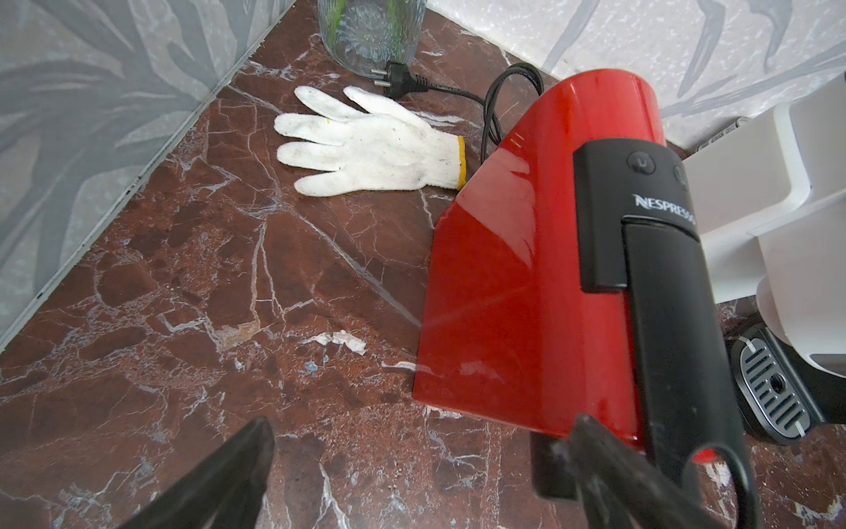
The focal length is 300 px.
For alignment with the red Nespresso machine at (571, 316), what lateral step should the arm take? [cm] Should be 6.3 centimeters right.
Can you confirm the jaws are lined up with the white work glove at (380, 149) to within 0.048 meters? No
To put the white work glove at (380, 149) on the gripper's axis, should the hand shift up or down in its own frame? It's up in the gripper's frame.
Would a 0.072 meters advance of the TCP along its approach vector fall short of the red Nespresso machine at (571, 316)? No
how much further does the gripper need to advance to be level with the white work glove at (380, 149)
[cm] 29.0 centimeters more.
